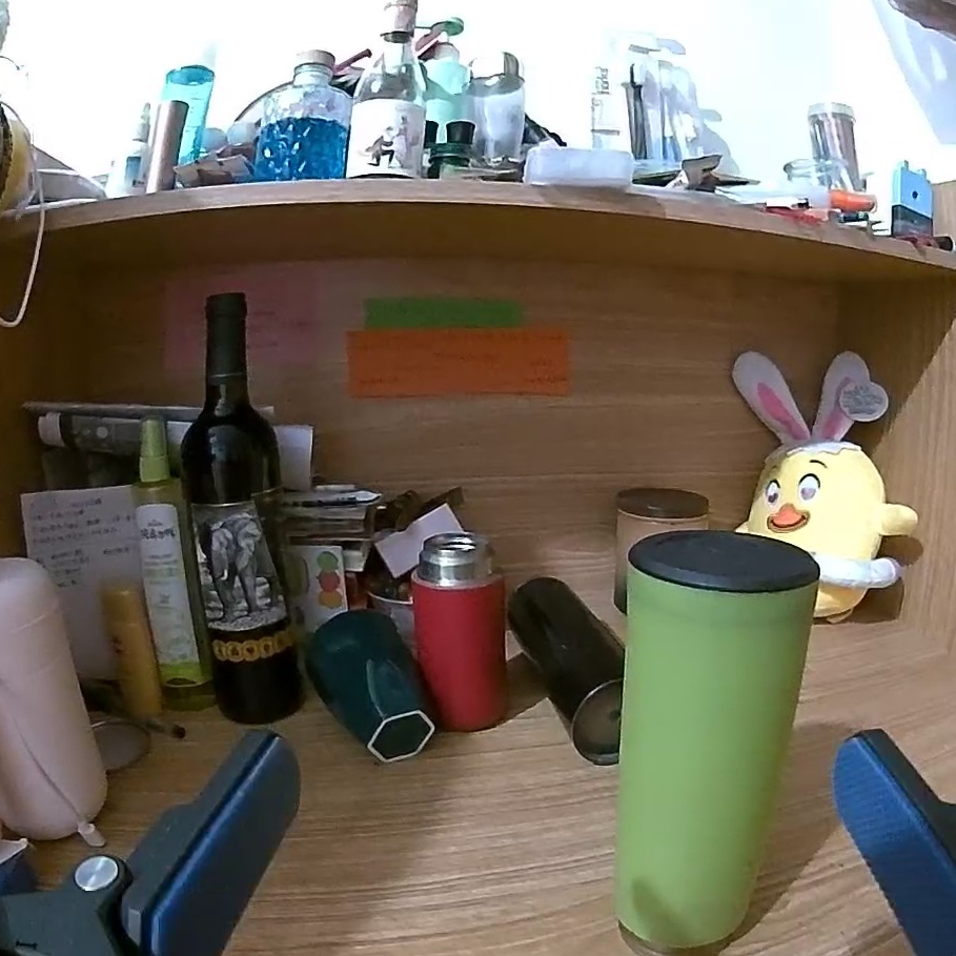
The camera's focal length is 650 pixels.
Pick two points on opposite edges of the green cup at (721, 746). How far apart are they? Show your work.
Actual size ≈ 6.0 cm
Edge pixels: (619, 742), (788, 749)
Size in pixels = √((788 - 619)² + (749 - 742)²) = 169 px
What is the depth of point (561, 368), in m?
0.602
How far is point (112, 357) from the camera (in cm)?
46.9
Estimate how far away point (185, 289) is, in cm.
47.7
